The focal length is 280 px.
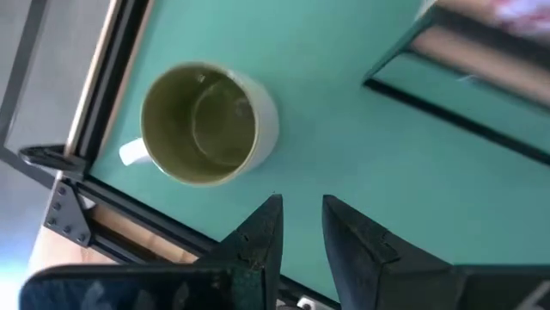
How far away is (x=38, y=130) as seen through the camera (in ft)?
4.115

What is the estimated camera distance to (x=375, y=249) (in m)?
0.064

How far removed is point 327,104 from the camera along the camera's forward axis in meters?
0.273

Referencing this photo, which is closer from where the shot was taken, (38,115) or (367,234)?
(367,234)

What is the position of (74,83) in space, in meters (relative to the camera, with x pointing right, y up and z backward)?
(-0.889, 0.325, -1.204)

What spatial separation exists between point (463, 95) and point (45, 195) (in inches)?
62.74

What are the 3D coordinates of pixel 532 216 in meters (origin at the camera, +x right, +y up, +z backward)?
(0.237, -0.055, -0.256)

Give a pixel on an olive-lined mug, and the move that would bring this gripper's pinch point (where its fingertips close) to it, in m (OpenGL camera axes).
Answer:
(204, 122), offset (-0.084, 0.054, -0.174)

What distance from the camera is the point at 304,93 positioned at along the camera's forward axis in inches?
10.82

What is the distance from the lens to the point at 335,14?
0.260 metres

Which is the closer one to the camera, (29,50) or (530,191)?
(530,191)

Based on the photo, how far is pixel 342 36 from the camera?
0.262 metres

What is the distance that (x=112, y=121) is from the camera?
314 mm

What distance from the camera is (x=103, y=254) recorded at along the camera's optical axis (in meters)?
0.303

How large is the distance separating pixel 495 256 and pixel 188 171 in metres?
0.298

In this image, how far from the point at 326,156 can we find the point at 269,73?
3.94 inches

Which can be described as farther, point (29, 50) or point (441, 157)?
point (29, 50)

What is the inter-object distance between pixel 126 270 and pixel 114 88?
1.069 ft
